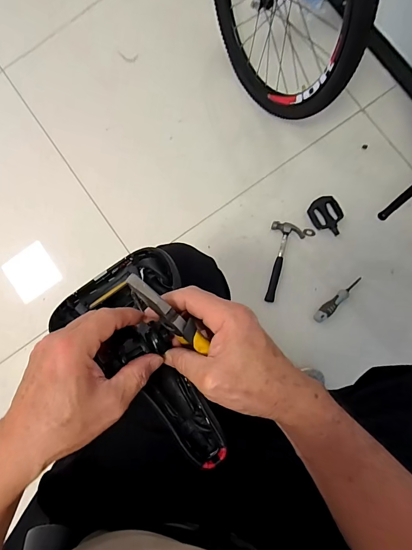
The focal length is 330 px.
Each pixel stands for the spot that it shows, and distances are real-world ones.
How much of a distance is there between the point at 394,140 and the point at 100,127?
842mm

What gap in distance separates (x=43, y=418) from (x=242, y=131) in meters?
1.13

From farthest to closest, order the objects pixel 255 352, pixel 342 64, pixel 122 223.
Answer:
pixel 122 223, pixel 342 64, pixel 255 352

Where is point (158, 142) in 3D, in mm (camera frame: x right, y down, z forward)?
(-156, -394, 1067)

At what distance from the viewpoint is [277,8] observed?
0.90 metres

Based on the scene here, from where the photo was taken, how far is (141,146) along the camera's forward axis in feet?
3.46

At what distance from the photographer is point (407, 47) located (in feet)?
3.42

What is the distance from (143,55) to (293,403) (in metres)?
1.19

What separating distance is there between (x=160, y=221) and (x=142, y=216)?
5.6 centimetres

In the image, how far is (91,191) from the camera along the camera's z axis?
1023mm

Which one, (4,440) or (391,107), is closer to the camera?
(4,440)

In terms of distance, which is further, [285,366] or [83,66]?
[83,66]

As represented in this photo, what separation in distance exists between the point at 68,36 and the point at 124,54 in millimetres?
197

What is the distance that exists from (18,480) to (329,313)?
35.01 inches

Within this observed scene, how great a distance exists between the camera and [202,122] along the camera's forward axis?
116.4 cm

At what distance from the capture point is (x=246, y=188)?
1048 millimetres

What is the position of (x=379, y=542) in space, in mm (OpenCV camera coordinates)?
(126, 196, 242)

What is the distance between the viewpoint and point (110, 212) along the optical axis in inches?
40.03

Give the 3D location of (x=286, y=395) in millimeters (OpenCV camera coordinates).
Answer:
(60, 95, 259)

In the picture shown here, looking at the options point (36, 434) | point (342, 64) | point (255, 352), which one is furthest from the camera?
point (342, 64)

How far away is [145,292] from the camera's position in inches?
10.42

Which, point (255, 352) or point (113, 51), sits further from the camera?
point (113, 51)

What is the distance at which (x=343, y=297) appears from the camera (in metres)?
0.98
